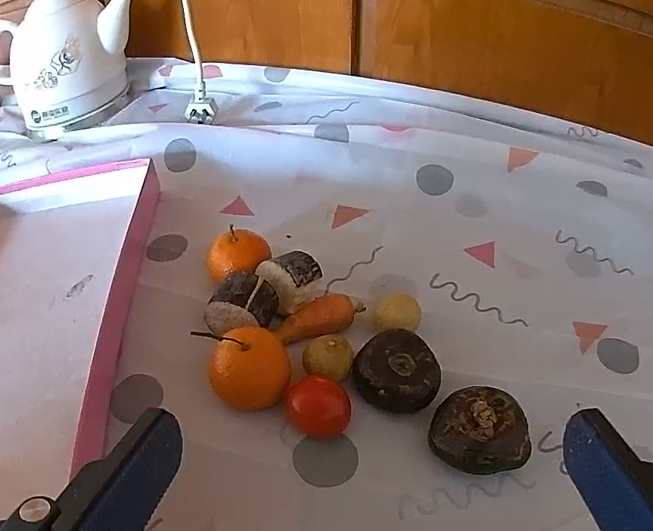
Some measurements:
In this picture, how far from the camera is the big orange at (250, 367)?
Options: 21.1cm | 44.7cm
21.1cm
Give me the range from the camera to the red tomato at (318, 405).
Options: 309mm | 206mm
206mm
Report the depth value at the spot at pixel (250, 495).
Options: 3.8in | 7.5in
7.5in
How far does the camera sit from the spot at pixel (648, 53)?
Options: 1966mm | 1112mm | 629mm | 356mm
356mm
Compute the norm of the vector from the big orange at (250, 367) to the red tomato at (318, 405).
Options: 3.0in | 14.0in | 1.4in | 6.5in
1.4in
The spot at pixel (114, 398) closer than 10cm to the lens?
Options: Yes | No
No
